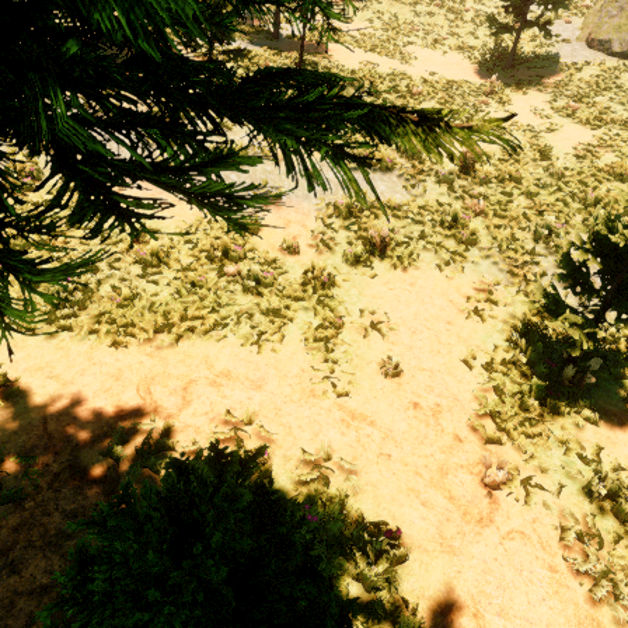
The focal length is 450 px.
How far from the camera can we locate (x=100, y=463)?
587cm

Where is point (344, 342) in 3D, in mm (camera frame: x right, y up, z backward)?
(536, -452, -7695)

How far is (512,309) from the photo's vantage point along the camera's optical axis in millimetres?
8528

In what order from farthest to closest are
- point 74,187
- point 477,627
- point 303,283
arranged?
point 303,283 > point 477,627 > point 74,187

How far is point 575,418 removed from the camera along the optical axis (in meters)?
6.63

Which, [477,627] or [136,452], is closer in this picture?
[477,627]

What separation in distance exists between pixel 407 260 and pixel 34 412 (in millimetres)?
6868

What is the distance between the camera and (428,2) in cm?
2204

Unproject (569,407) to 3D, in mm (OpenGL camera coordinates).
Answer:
(3914, -1395, -6771)

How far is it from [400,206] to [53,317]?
7.34m

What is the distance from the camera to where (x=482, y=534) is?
5.44 metres

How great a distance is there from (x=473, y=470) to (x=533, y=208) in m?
6.88

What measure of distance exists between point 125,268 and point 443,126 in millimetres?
7620

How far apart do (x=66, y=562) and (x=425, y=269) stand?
24.1 ft

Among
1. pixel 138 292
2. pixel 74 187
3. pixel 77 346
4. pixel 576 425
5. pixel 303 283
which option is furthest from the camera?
pixel 303 283

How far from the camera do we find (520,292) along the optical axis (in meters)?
8.81

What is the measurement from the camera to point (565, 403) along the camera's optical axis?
6823 mm

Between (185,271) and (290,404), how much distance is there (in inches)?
142

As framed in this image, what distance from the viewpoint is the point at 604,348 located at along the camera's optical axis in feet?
25.0

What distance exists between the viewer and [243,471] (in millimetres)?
2125

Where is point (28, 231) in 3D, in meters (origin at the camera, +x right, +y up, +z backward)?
(-0.99, 0.30, -1.62)

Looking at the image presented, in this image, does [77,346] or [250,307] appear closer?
[77,346]

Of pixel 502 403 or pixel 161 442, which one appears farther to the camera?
pixel 502 403
